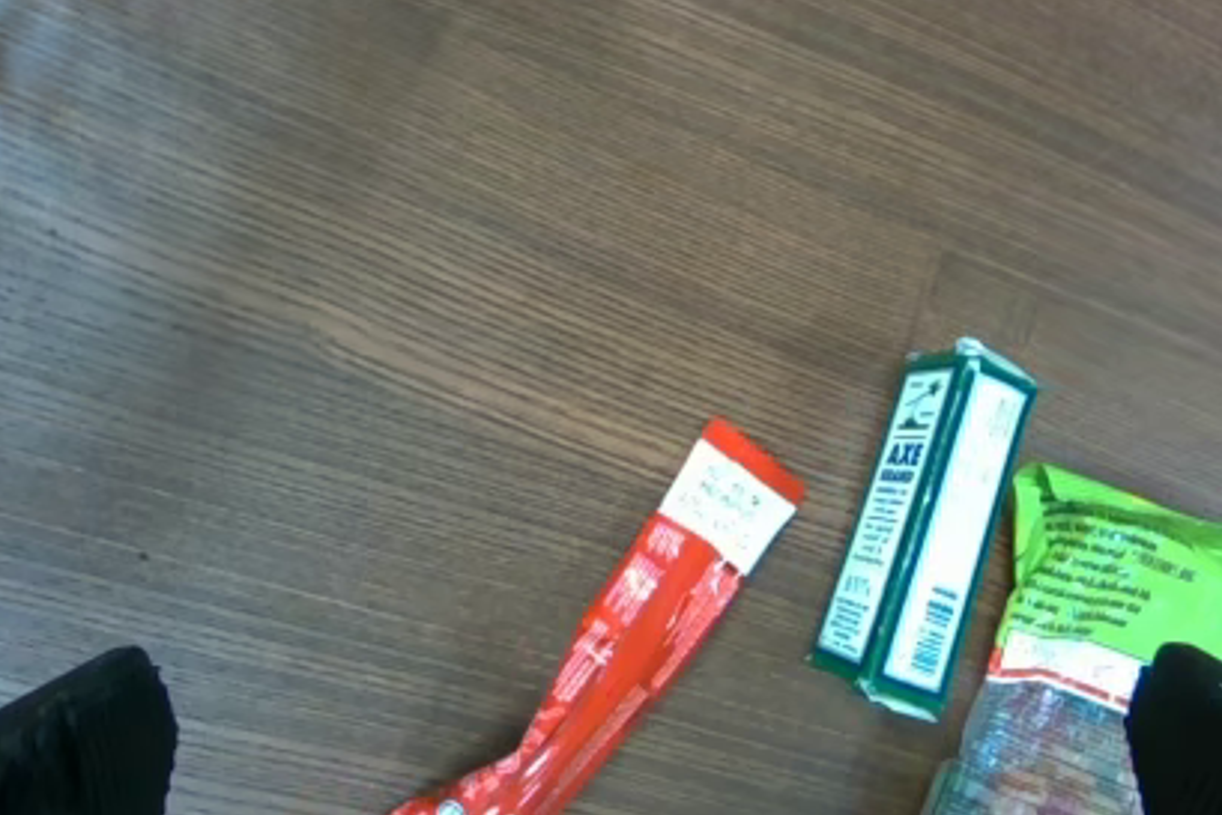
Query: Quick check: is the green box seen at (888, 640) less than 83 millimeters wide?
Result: Yes
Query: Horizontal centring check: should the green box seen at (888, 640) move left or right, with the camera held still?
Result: Left
